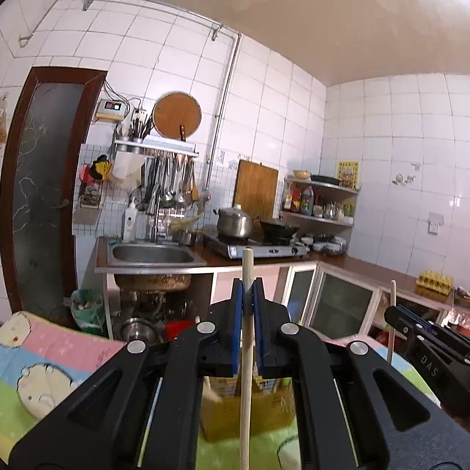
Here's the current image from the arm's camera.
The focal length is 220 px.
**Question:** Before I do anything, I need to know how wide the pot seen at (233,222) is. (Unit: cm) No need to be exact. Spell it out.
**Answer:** Twenty-four centimetres

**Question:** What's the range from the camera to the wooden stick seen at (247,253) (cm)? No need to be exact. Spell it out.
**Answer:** Thirteen centimetres

